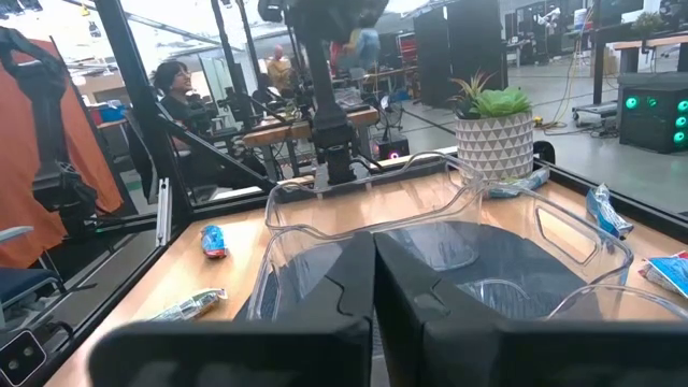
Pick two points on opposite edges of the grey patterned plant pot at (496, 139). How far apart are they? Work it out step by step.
Physical size ≈ 10.7 cm
Edge pixels: (492, 118), (499, 179)
Size in the image = √((499 − 492)² + (179 − 118)²) = 61 px
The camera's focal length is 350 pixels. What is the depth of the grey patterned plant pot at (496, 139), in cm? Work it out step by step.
Distance from the camera = focal length × physical size / size in the image = 350 × 10.7 / 61 = 61.4 cm
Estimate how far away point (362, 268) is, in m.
0.076
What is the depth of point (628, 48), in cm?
344.9
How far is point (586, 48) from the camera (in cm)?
393.9
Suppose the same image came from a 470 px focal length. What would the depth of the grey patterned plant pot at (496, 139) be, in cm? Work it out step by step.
Distance from the camera = focal length × physical size / size in the image = 470 × 10.7 / 61 = 82.4 cm
